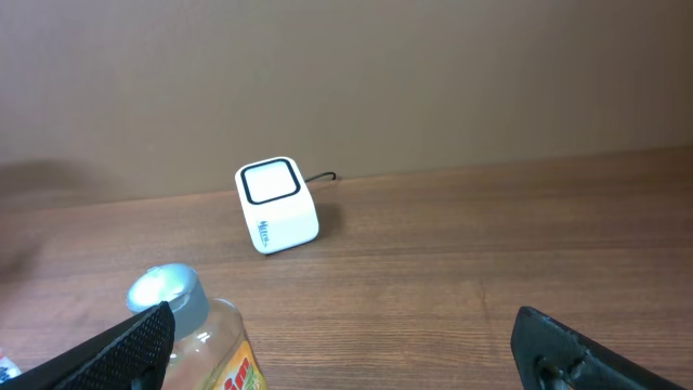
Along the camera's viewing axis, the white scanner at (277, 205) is forty-five centimetres out.
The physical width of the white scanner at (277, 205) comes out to nine centimetres.
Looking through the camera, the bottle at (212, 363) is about seventeen centimetres away.
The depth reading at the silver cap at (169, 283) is sixteen centimetres.
